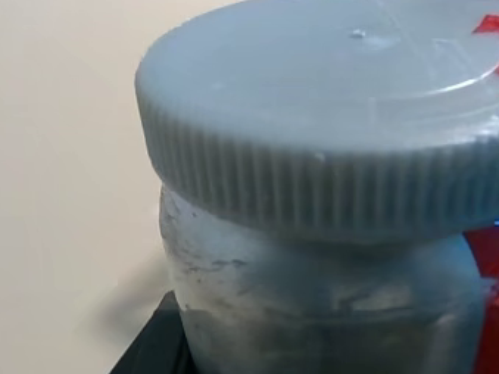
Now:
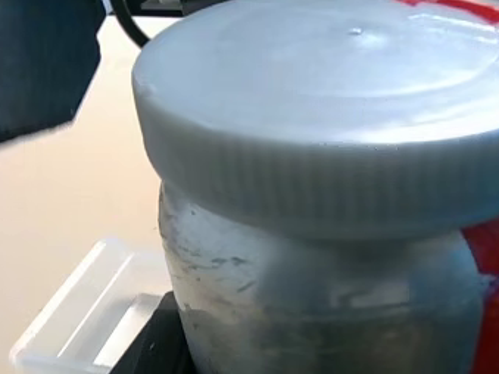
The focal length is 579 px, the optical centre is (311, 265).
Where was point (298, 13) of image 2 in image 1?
moved
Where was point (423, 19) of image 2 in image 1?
moved
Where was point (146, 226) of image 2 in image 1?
hidden
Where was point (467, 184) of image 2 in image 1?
on the gripper
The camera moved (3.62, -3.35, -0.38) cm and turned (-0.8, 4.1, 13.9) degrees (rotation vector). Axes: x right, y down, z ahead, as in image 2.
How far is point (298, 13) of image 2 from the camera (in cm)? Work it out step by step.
Same point in image 1: it moved, so can't triangulate
Depth ≈ 8.9 cm
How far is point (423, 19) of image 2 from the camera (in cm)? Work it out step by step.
Same point in image 1: it moved, so can't triangulate
Depth ≈ 8.6 cm
